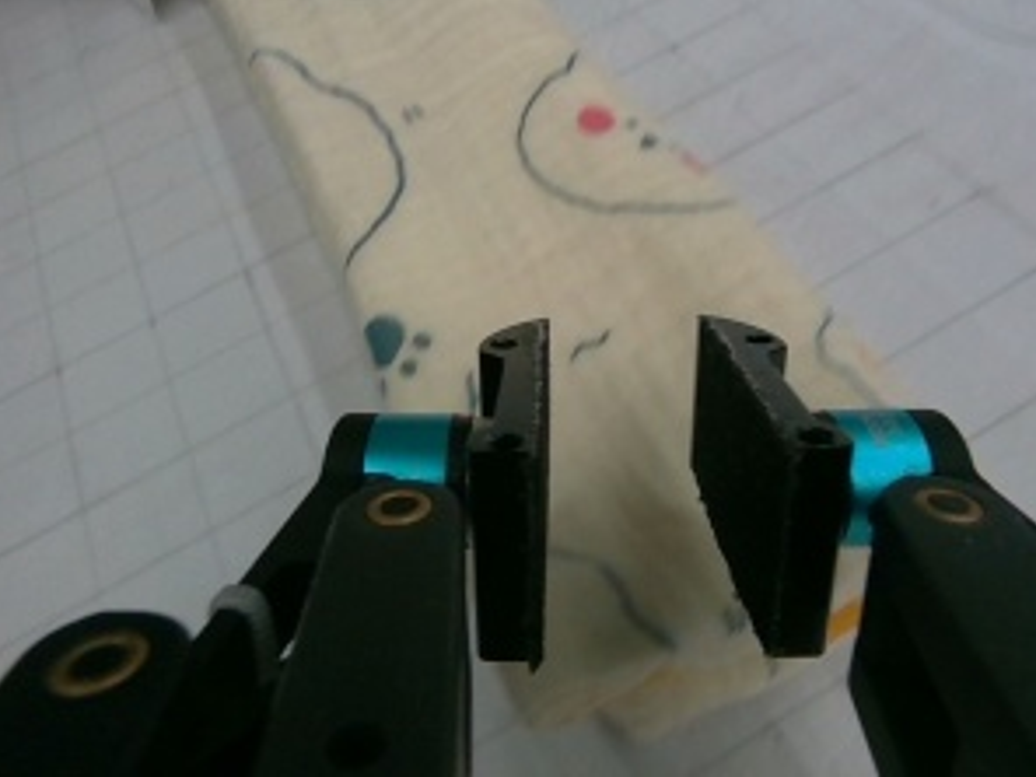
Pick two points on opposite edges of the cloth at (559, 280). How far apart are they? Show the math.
Actual size ~ 6.9 cm
Endpoints: (376, 363), (730, 204)
Size in pixels = sqrt((730 - 376)**2 + (363 - 204)**2) = 388 px
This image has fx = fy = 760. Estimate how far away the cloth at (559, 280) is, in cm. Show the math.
Distance from the camera = focal length * actual size / size in pixels = 760 * 6.9 / 388 = 13.5 cm
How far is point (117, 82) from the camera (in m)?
0.227
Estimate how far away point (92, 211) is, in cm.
19.9
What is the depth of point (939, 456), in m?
0.075
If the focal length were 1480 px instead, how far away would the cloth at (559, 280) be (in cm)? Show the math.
Distance from the camera = focal length * actual size / size in pixels = 1480 * 6.9 / 388 = 26.3 cm
